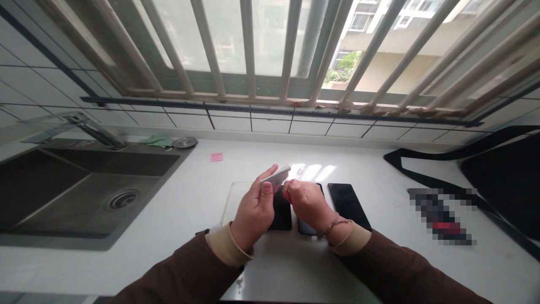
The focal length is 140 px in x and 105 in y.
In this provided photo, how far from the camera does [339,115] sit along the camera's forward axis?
47.4 centimetres

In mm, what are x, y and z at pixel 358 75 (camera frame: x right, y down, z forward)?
(236, -287, 378)

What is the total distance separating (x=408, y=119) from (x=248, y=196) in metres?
0.629

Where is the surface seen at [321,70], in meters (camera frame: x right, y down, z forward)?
(0.130, -0.302, 0.375)

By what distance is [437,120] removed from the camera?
475mm

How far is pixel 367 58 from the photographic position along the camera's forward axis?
0.350 m

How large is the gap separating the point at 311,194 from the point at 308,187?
1.6 centimetres

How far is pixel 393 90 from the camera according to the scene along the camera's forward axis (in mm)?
723

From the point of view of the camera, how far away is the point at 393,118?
1.570 ft

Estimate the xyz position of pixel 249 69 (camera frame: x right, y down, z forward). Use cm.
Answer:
(-6.8, -31.0, 37.7)

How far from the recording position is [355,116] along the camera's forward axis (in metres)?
0.476

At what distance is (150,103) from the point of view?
459 millimetres

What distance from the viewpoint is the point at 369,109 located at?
1.455ft

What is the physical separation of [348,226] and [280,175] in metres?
0.163

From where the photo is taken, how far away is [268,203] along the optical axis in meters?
0.237
